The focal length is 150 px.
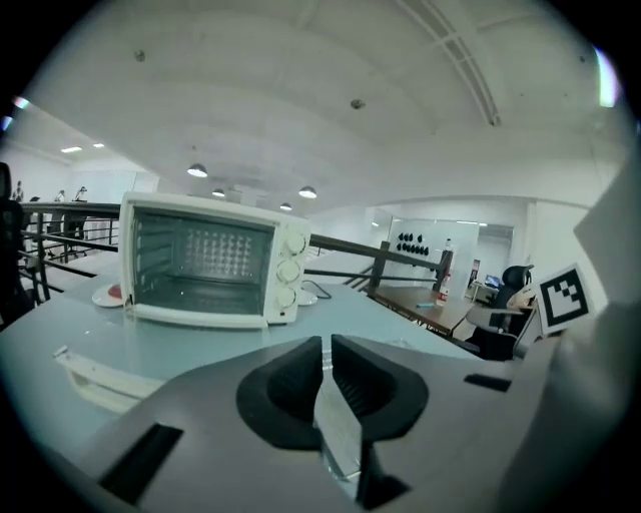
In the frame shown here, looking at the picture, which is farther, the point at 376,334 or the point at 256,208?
the point at 376,334

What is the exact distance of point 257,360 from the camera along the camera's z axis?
0.067 meters

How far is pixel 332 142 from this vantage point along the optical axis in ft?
9.586

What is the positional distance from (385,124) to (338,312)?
11.533 feet

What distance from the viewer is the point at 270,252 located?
1.032ft

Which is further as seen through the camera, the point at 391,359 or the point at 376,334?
the point at 376,334

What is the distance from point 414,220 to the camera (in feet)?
13.197

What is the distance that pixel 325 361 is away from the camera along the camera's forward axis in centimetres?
26.2

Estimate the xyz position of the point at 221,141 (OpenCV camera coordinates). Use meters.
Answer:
(-2.467, -2.918, 2.729)

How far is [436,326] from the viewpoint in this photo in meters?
0.566

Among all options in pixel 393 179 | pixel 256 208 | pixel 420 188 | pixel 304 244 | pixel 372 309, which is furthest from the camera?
pixel 393 179

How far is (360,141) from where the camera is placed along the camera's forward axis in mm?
2790

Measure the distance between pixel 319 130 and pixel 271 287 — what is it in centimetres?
363.8

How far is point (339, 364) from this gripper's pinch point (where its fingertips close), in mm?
26

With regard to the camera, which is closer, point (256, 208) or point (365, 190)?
point (256, 208)

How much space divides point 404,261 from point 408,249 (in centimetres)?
331.7

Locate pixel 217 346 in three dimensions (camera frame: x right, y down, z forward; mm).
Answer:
(-204, 167, 237)

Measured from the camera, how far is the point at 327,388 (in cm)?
20.6

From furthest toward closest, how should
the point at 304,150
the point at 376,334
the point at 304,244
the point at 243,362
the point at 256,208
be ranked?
the point at 304,150, the point at 376,334, the point at 304,244, the point at 256,208, the point at 243,362

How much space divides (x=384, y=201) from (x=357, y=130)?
1617 millimetres

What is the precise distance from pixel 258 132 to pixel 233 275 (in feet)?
12.546

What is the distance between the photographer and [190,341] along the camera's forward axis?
218 mm

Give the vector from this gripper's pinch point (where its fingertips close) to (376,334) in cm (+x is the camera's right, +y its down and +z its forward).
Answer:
(14.8, 16.2, 29.4)

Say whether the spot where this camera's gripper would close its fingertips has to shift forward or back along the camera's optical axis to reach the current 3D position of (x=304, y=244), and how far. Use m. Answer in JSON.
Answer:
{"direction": "forward", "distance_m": 0.221}

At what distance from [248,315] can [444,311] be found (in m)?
1.005

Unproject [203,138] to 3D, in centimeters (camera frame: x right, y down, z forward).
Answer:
(-288.3, -296.6, 250.1)

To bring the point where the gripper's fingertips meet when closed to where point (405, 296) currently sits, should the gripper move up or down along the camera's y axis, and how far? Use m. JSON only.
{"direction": "down", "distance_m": 0.193}
